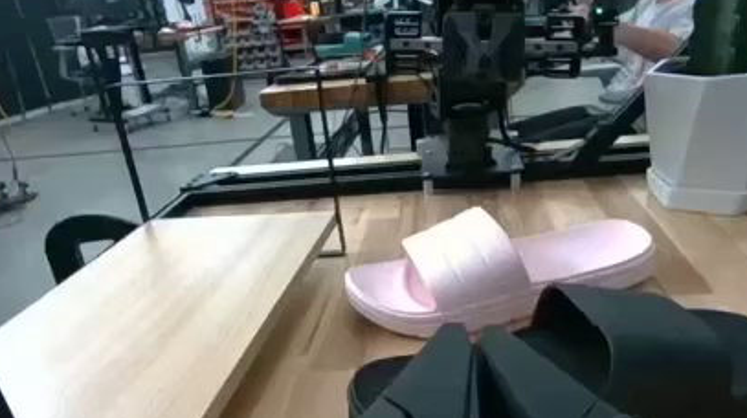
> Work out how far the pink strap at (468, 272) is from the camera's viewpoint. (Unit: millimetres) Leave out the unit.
428
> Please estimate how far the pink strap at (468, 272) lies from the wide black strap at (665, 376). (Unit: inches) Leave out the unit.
6.5
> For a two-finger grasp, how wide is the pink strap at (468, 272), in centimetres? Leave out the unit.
8.6
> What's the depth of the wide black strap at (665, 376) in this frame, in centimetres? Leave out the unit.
29.9
